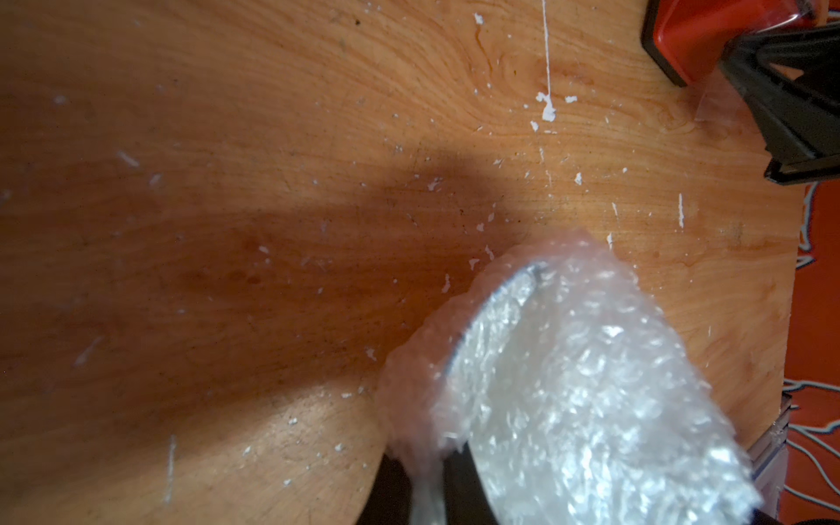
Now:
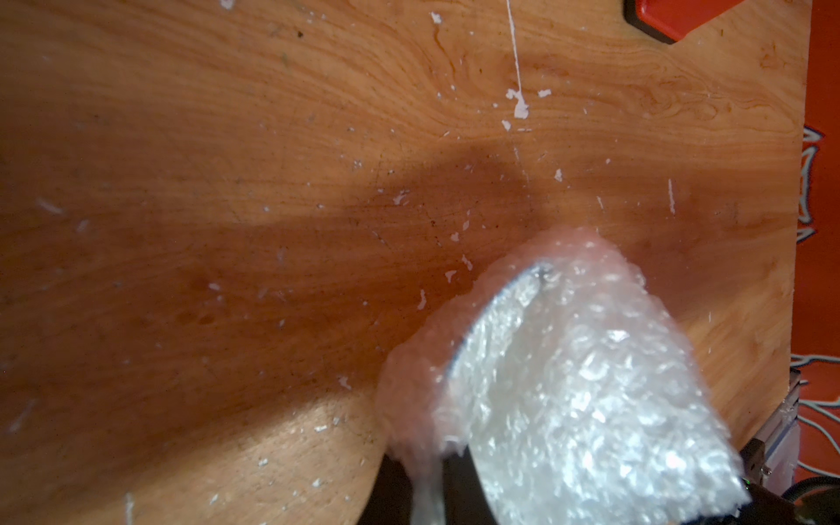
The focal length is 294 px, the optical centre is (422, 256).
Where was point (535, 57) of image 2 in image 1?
[564, 64]
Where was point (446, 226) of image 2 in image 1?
[473, 216]
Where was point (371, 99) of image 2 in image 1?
[415, 89]
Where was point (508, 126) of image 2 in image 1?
[536, 127]
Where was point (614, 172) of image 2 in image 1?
[629, 181]
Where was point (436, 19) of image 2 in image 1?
[478, 19]
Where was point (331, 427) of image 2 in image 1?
[356, 395]
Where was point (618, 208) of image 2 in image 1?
[631, 217]
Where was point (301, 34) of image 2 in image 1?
[358, 22]
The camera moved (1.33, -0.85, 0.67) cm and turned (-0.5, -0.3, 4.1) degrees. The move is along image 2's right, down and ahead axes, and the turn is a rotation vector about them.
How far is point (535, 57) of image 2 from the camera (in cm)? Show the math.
In image 1: (564, 64)
Lens distortion: small, but non-square pixels can throw off triangulation
Depth by eye ~ 16.0 cm
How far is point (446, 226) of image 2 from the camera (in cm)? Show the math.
In image 1: (473, 216)
Lens distortion: small
Corrected for the turn = (473, 216) rotated by (0.5, 0.3, -4.1) degrees = (472, 210)
Shift in x = 472 - 446 = 26 px
Pixels from centre = 472 - 422 = 50 px
Depth = (focal length * move right - pixels from centre * move ahead) / shift = (294 * 1.33 - 50 * 0.67) / 26 = (391.02 - 33.5) / 26 = 357.52 / 26 = 13.8 cm
